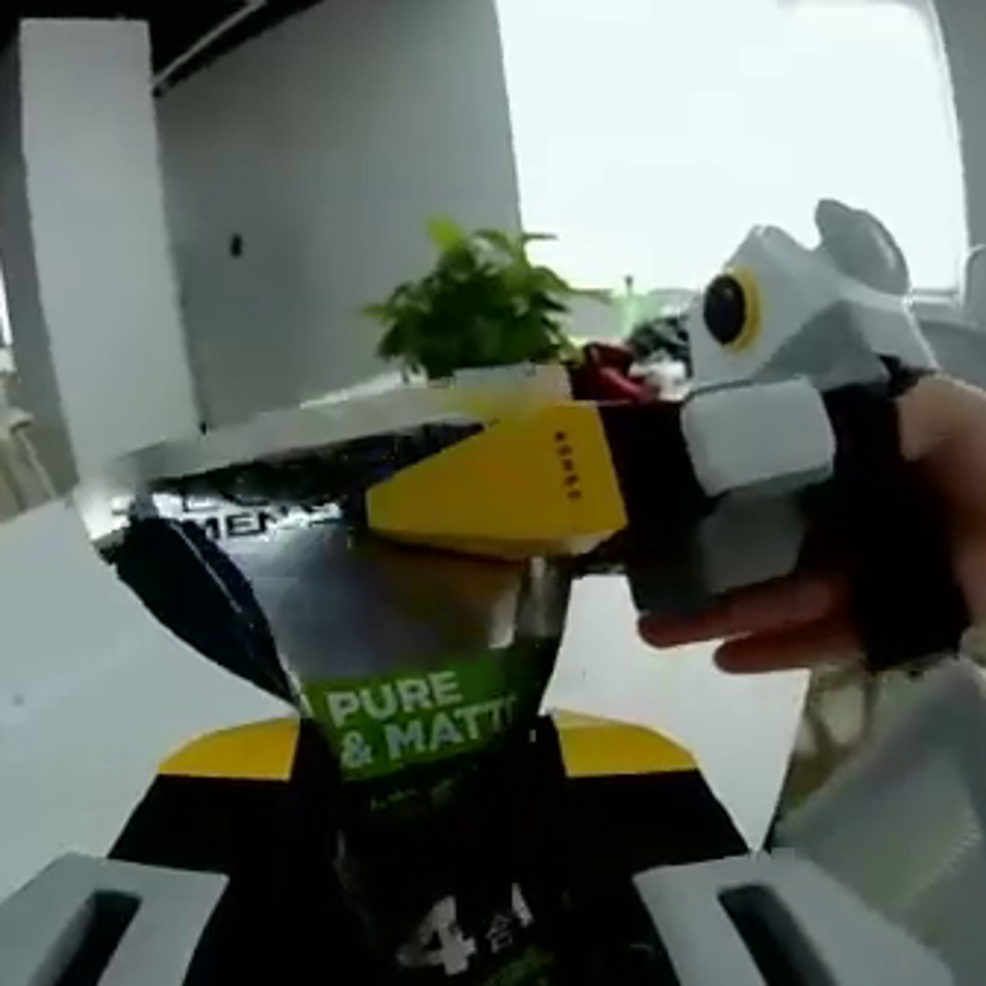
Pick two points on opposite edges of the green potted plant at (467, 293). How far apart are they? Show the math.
Real size ≈ 35.1 cm
Endpoints: (365, 309), (563, 280)
Size in pixels = √((563 − 365)² + (309 − 280)²) = 200 px
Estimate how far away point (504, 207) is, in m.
2.342
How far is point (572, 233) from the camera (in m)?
2.255
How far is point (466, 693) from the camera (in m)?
0.097
